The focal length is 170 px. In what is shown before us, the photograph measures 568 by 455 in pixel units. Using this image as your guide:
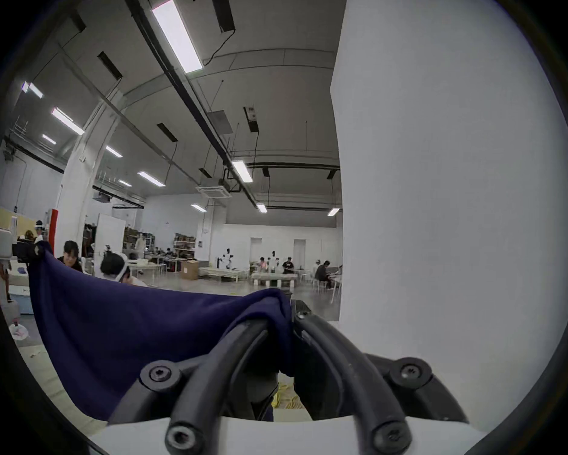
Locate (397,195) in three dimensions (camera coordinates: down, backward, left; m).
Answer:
(-0.122, -0.559, -0.434)

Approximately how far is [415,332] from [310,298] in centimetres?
538.2

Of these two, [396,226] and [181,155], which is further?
[181,155]

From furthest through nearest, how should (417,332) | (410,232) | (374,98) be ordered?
(374,98)
(410,232)
(417,332)

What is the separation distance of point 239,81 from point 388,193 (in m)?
4.660

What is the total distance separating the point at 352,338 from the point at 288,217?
8.286 metres

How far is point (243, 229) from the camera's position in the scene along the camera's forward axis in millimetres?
8789

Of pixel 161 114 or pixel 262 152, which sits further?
pixel 262 152

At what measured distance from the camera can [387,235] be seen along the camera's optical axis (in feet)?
2.056

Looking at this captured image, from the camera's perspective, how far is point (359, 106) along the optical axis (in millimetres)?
836

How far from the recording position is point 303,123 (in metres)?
4.813

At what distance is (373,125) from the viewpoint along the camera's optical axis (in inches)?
27.66

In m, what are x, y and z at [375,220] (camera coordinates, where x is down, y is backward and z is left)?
(-0.034, -0.737, -0.430)

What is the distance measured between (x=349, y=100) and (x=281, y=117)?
14.499 ft

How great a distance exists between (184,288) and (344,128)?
240.90 inches

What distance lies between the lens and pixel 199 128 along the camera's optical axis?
4.843m

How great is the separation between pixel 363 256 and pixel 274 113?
5138 mm

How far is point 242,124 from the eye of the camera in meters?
4.884

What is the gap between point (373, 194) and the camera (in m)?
0.765

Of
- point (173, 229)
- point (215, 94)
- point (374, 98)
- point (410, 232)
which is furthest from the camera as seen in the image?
point (173, 229)

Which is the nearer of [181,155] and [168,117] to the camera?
[168,117]

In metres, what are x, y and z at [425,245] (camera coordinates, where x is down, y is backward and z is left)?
(0.052, -0.395, -0.419)

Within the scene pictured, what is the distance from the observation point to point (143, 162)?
6.279 meters
